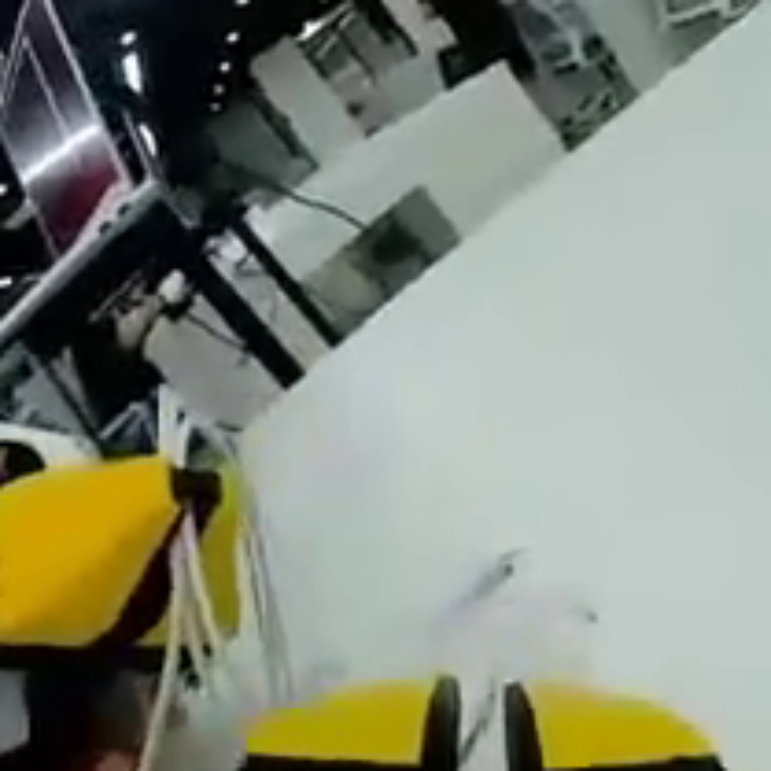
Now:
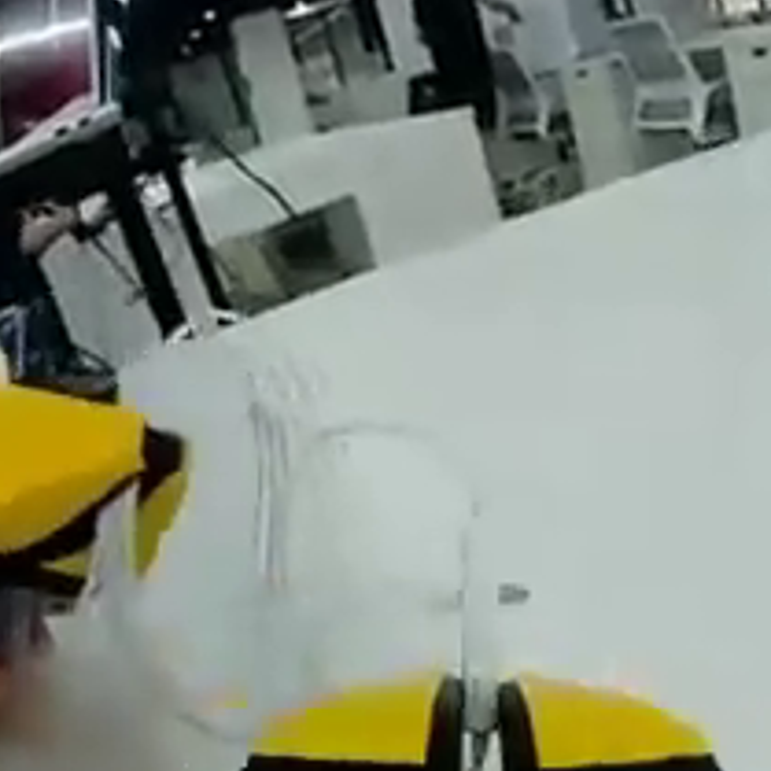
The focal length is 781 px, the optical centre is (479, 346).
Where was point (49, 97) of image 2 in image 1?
[86, 199]
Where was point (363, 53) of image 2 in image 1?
[384, 47]
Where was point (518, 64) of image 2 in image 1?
[534, 5]
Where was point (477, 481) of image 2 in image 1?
[592, 435]
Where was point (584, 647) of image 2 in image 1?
[738, 588]
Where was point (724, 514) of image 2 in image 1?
out of view
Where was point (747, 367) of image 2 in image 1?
out of view
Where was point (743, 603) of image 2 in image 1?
out of view
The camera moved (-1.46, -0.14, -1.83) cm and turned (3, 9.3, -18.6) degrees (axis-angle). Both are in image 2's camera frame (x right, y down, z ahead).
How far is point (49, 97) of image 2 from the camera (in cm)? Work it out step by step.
In image 1: (86, 199)
Lens distortion: too large to triangulate
Estimated depth: about 66.5 cm
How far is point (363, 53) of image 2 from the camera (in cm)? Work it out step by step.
In image 1: (384, 47)
Lens distortion: too large to triangulate
Estimated depth: about 493.7 cm
